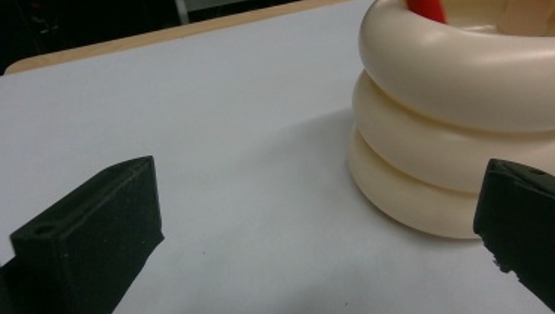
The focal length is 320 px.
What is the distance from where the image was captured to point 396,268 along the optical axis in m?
0.151

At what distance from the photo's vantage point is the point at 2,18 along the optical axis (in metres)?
1.058

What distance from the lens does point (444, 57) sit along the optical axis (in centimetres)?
11.0

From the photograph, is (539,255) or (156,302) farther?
(156,302)

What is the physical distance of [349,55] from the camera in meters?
0.315

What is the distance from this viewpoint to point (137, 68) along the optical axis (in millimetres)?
323

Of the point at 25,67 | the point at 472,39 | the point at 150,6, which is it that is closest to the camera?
the point at 472,39

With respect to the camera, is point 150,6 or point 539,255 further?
point 150,6

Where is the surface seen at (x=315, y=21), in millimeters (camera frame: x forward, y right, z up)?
(385, 46, 163)

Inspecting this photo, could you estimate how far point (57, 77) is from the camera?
322mm

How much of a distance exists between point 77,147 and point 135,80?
0.095m

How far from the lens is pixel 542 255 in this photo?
0.068 meters

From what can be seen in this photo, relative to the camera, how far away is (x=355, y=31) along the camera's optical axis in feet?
1.167

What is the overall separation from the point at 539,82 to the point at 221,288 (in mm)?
149

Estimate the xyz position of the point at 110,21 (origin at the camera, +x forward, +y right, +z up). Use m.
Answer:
(1.592, -0.817, 0.665)

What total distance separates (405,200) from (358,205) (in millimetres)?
34

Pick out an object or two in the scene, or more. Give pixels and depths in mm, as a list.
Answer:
- cream ringed holder [475, 105]: 109 mm

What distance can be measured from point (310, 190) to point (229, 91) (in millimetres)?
133
